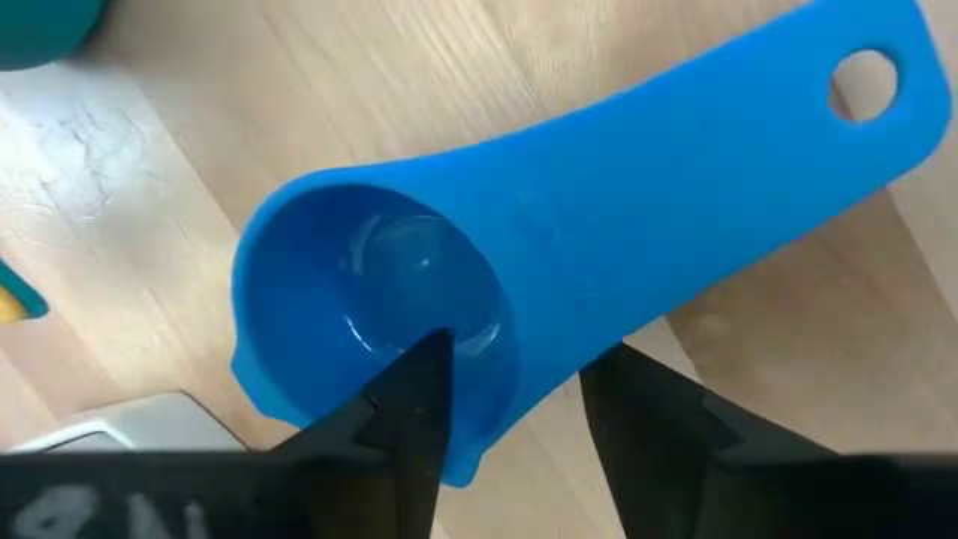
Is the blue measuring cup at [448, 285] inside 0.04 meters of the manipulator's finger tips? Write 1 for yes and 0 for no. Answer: 1
